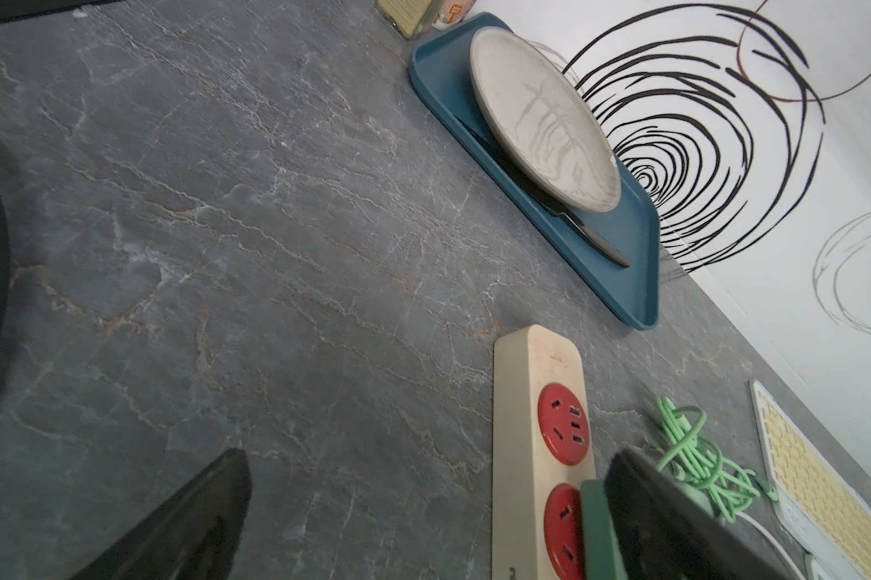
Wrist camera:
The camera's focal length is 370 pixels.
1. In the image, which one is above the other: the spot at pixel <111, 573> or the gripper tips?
the gripper tips
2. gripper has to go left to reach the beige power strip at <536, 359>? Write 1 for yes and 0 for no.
0
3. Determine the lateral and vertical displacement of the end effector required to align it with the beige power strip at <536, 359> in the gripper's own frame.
right: 5.8 cm, then down: 5.4 cm
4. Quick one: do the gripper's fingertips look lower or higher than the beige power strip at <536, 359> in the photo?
lower
